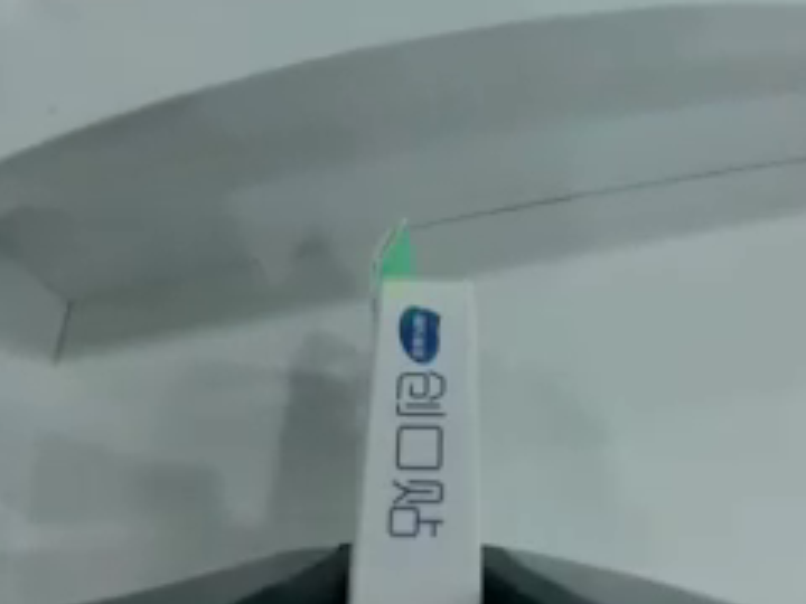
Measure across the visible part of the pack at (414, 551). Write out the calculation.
Physical size ≈ 2.4 cm
Endpoints: (353, 551), (478, 552)
Apparent size = √((478 - 353)² + (552 - 551)²) = 125 px
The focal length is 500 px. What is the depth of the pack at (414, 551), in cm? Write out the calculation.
Depth = focal length × physical size / apparent size = 500 × 2.4 / 125 = 9.6 cm
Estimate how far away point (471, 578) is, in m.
0.089
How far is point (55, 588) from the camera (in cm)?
16.6
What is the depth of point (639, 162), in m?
0.213
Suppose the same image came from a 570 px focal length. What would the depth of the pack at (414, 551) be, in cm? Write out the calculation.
Depth = focal length × physical size / apparent size = 570 × 2.4 / 125 = 10.9 cm
